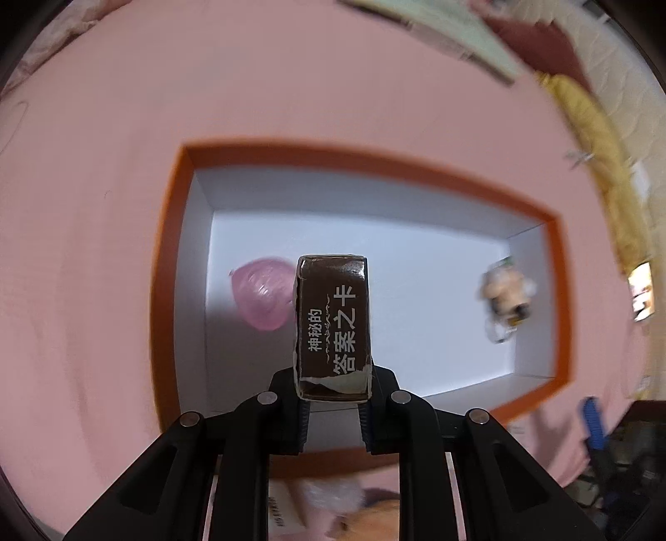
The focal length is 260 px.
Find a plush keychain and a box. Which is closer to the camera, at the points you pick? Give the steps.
Plush keychain: at (507, 290), depth ≈ 15.5 cm
Box: at (331, 352), depth ≈ 7.0 cm
Depths: 7.0 < 15.5
Answer: box
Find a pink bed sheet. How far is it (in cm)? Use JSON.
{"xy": [202, 85], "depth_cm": 14.4}
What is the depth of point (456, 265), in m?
0.165
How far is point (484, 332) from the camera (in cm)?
16.3
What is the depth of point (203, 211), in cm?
11.5
